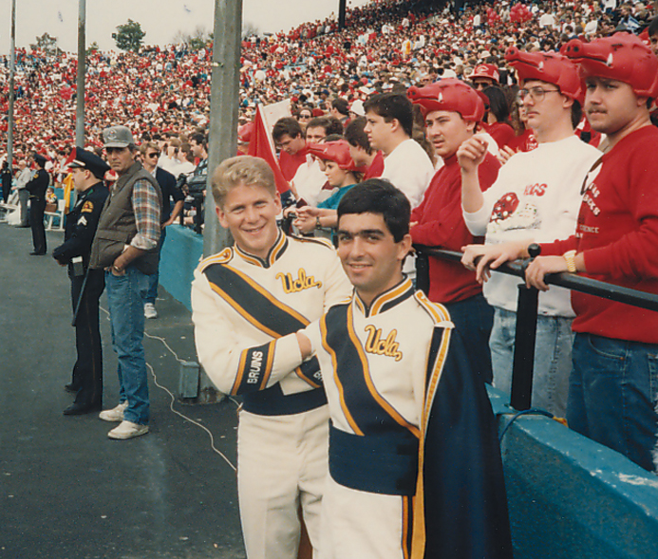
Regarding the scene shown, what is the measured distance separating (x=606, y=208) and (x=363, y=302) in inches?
35.3

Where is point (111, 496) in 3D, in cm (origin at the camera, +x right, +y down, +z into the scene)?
(-119, 119, 418)

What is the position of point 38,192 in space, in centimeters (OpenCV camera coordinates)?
(-578, -174, 1503)

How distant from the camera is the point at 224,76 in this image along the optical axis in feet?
19.4

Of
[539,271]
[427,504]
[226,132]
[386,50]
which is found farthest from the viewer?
[386,50]

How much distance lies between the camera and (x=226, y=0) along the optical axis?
19.2 ft

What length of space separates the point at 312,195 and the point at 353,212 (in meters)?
4.29

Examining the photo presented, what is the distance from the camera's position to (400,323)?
2.10 meters

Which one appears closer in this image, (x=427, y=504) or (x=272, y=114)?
(x=427, y=504)

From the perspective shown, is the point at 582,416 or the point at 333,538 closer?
the point at 333,538

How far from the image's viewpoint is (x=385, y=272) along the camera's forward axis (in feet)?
7.06

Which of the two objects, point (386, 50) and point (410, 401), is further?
point (386, 50)

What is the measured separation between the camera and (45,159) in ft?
48.1

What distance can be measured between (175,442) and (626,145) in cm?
359

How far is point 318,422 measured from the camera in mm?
2494

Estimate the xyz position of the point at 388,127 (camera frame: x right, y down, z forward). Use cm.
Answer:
(33, -84, 420)

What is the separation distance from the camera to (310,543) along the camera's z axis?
2.63 meters

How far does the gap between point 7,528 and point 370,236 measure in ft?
8.89

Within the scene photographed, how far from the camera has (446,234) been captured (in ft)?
10.9

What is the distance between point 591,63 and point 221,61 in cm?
394

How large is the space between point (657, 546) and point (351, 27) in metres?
42.1

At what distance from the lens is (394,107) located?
4174mm

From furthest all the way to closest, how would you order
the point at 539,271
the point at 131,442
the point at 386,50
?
the point at 386,50 > the point at 131,442 > the point at 539,271
